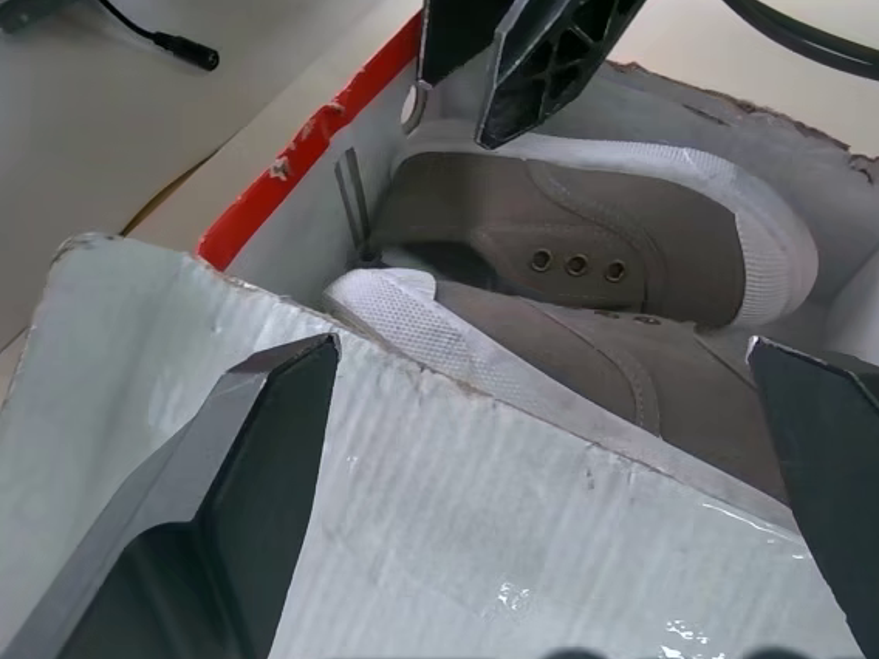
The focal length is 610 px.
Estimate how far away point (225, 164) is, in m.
0.283
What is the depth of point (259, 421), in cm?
7.1
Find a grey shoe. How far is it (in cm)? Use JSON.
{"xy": [576, 223], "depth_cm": 19.7}
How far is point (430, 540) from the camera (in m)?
0.134
